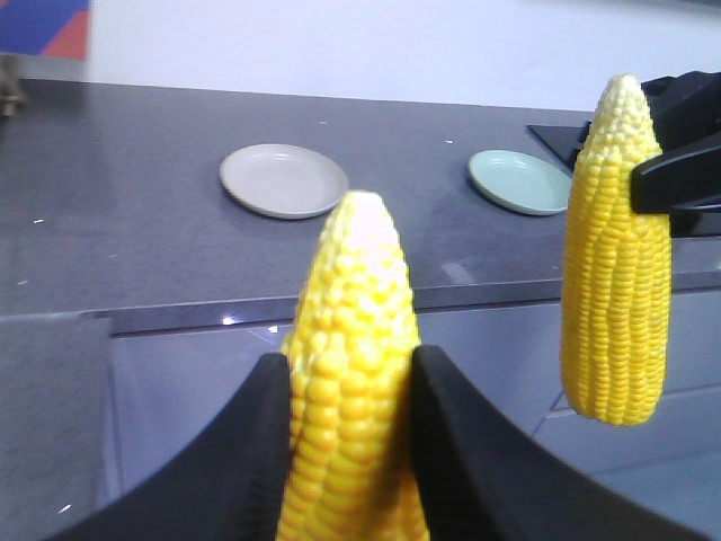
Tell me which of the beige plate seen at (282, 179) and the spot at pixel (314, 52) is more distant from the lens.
The spot at pixel (314, 52) is the farther one.

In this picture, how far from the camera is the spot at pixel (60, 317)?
Approximately 62.6 cm.

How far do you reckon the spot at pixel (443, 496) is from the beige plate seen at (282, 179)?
It comes to 79.1 cm.

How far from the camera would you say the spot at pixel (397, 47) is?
120.7 cm from the camera.

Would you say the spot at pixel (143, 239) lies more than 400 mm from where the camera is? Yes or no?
yes

